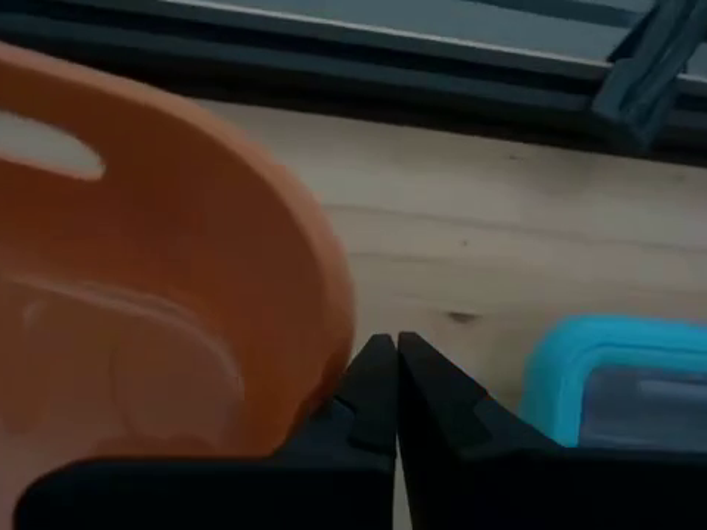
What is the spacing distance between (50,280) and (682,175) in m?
0.20

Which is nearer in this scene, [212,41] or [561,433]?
[561,433]

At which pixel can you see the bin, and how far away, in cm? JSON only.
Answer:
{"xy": [83, 265], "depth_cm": 12.2}

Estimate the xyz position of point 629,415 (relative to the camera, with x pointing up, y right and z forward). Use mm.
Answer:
(-37, 68, 119)

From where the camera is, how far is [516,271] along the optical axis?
0.15 meters

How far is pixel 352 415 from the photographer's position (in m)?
0.07

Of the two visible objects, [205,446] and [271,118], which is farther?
[271,118]

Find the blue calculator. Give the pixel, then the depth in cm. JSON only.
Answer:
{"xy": [659, 390], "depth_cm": 12.0}

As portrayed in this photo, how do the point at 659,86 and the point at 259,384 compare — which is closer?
the point at 259,384

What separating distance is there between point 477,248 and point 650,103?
6.8 centimetres

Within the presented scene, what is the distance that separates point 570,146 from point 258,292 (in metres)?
0.12

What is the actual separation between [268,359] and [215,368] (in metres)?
0.02

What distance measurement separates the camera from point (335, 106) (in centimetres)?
15.7

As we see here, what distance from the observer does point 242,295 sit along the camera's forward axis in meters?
0.12

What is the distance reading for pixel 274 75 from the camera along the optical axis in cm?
14.9

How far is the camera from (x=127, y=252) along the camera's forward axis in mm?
121

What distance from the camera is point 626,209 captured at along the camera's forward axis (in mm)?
161

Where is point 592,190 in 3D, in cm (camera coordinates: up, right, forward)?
(2.5, 8.0, 16.2)

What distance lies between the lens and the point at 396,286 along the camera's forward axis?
143 mm
